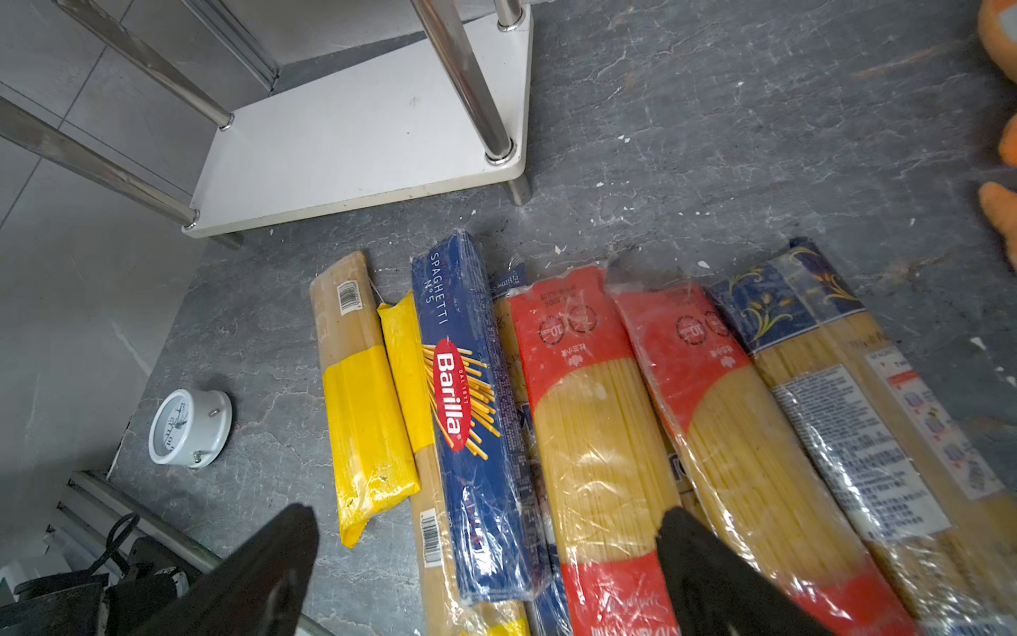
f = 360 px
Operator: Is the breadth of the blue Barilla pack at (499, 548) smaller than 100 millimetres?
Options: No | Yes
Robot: Yes
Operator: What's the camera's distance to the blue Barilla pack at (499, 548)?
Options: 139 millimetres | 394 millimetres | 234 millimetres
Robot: 234 millimetres
